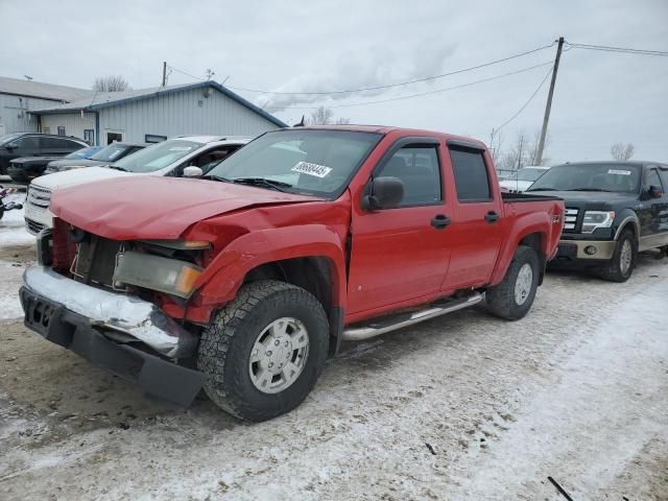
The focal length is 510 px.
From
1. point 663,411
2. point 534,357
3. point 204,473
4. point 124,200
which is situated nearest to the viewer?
point 204,473

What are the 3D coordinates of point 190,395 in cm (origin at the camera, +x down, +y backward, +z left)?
(75, -265, 74)

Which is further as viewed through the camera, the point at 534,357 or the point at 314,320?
the point at 534,357

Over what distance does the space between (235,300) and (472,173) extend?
289cm

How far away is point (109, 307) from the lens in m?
2.73

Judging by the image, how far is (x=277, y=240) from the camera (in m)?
2.89

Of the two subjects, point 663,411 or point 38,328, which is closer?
point 38,328

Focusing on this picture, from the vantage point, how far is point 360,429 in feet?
10.3

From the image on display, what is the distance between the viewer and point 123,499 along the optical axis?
2336 millimetres

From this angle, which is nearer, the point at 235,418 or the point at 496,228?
the point at 235,418

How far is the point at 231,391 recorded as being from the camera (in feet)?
9.25

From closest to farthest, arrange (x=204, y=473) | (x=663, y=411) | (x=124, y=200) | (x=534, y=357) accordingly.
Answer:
(x=204, y=473) < (x=124, y=200) < (x=663, y=411) < (x=534, y=357)

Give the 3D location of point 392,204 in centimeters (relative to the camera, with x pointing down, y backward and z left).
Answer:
(-32, -354, -41)

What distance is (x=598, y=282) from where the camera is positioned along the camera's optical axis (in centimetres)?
809

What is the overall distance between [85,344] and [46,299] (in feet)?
1.63

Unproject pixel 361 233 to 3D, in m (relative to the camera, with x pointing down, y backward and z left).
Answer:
(-0.12, -3.51, -0.19)

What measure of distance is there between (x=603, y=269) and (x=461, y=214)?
4.63m

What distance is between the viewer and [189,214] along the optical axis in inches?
108

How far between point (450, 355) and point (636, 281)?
5450 mm

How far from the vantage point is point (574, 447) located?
10.2 feet

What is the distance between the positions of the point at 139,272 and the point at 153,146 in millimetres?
5840

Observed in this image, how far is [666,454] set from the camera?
309cm

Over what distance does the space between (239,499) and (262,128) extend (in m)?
27.3
